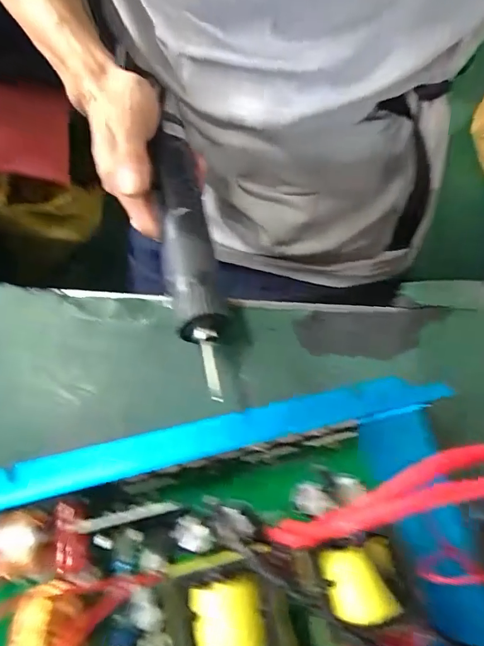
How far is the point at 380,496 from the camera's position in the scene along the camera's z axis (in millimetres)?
141

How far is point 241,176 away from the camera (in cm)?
38.6

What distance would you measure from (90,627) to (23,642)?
0.03 metres

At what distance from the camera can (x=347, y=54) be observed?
275 millimetres

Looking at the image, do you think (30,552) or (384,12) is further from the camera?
(384,12)

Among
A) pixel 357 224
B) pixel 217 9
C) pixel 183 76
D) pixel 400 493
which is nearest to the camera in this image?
pixel 400 493

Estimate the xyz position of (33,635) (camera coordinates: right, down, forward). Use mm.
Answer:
(-85, 128, 174)

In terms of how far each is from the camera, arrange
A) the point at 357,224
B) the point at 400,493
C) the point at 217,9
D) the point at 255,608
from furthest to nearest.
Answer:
the point at 357,224 → the point at 217,9 → the point at 255,608 → the point at 400,493

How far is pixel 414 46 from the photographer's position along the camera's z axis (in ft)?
0.86

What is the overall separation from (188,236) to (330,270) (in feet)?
0.65

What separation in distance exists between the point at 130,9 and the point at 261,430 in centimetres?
34.2

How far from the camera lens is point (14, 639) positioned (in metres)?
0.17

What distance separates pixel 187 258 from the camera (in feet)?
0.87

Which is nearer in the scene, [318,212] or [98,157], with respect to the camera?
[98,157]

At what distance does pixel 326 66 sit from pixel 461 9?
82 millimetres

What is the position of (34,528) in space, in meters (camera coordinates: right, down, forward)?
(-0.095, 0.094, 0.195)

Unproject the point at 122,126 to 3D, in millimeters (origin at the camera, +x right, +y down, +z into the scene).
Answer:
(-80, -131, 283)

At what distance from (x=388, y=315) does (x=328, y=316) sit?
0.127 ft

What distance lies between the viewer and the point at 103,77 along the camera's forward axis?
315mm

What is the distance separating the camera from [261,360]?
0.881 feet

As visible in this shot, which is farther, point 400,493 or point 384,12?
point 384,12

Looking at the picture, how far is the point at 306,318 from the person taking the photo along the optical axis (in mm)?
284

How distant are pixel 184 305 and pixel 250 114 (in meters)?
0.18
